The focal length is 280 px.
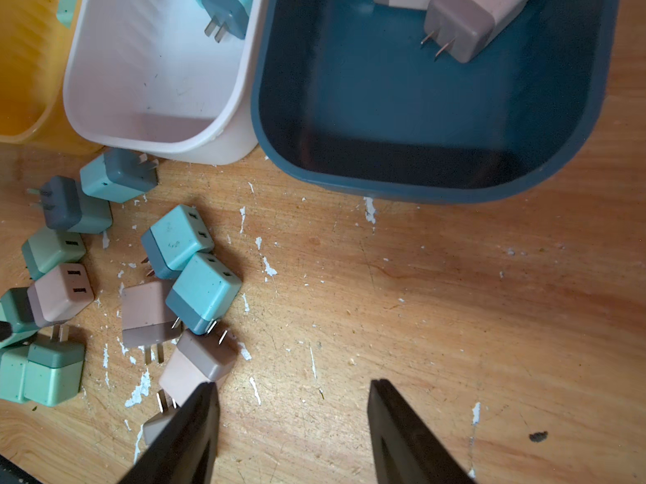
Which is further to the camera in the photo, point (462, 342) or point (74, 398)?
point (74, 398)

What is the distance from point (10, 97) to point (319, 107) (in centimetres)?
35.1

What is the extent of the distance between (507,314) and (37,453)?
1.411ft

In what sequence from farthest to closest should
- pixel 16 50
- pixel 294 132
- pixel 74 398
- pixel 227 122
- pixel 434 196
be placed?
pixel 16 50 → pixel 74 398 → pixel 294 132 → pixel 227 122 → pixel 434 196

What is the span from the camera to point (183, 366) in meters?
0.196

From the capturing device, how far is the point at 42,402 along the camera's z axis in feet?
0.725

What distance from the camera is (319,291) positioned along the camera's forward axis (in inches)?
8.29

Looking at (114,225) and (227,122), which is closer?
(227,122)

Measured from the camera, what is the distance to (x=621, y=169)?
18.4 cm

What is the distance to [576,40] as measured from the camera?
143 millimetres

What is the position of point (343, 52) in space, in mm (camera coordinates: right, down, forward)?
(15, -140, 220)

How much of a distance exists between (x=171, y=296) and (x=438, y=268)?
0.640 ft

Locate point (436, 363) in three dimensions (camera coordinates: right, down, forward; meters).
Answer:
(0.072, 0.074, 0.192)

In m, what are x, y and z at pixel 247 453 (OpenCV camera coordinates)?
(-0.059, 0.151, 0.210)

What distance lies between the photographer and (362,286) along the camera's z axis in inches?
8.08

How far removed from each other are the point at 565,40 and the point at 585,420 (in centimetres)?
19.2

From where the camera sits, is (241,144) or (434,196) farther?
(241,144)

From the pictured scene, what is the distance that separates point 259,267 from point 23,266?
0.287 metres

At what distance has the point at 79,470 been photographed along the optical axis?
23.7 centimetres

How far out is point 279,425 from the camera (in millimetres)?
207

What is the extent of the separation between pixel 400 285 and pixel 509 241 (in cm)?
7.1

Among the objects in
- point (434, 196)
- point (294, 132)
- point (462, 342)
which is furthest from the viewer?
point (294, 132)

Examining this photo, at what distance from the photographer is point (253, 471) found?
20.8 cm
